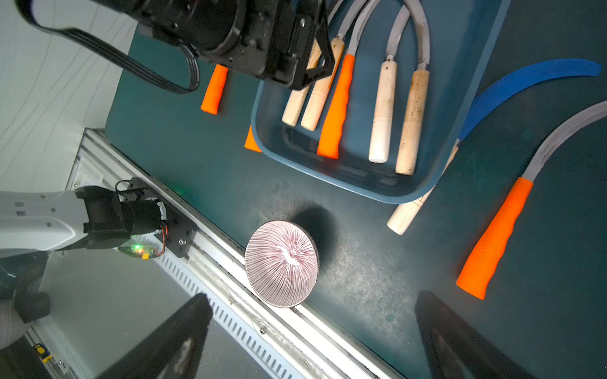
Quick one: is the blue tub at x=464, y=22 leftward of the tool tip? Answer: No
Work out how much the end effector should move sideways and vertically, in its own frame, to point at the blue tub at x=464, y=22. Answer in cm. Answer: Right 20.5 centimeters; up 14.3 centimeters
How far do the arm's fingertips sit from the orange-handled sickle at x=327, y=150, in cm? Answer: About 24.2 centimeters
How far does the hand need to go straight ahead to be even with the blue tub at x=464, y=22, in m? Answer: About 0.277 meters
